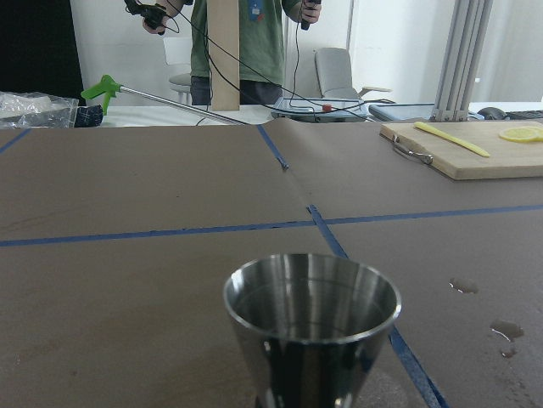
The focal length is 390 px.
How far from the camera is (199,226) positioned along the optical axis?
388 mm

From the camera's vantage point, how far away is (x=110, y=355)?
0.785ft

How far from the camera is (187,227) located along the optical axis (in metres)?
0.386

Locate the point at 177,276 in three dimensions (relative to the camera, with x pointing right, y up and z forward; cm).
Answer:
(-7.5, -5.6, 31.3)

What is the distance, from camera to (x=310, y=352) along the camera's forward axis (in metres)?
0.154

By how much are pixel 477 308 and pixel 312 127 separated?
50.9 cm

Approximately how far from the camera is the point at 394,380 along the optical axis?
22.9 cm

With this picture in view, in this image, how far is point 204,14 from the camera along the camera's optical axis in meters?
1.305

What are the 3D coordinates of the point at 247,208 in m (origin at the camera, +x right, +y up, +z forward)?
(-0.027, -0.003, 0.426)

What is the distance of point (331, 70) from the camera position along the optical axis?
2.471 meters

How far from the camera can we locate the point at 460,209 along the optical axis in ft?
1.438

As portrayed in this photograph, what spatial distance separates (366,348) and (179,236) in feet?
0.802

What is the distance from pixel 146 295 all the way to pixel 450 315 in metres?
0.220

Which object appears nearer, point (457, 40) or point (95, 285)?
point (95, 285)

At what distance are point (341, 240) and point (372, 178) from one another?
0.572 ft

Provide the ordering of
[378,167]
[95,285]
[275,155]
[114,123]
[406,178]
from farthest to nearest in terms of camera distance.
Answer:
[114,123], [275,155], [378,167], [406,178], [95,285]

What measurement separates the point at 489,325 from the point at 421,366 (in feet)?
0.229

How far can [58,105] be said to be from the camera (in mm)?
928

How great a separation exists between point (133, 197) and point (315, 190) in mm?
210

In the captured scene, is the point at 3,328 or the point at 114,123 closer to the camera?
the point at 3,328

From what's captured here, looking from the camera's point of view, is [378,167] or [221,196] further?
[378,167]

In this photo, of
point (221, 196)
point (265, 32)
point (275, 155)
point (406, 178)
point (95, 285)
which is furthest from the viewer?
point (265, 32)

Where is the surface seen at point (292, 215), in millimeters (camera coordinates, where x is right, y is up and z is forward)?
(21, -10, 415)
